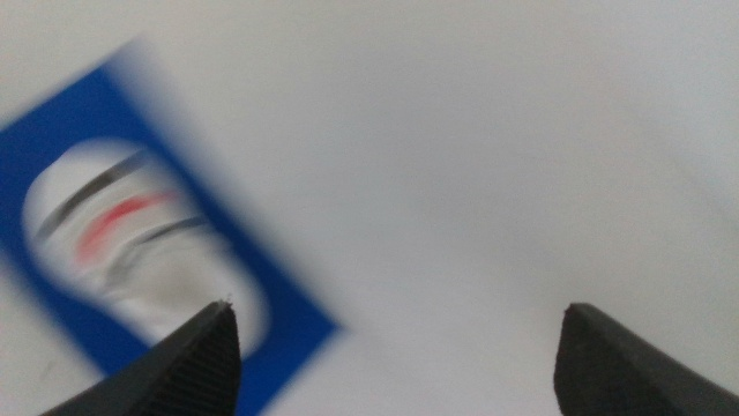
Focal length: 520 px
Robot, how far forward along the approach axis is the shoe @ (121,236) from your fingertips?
13.6 centimetres from the fingertips.

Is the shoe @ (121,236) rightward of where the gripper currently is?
no

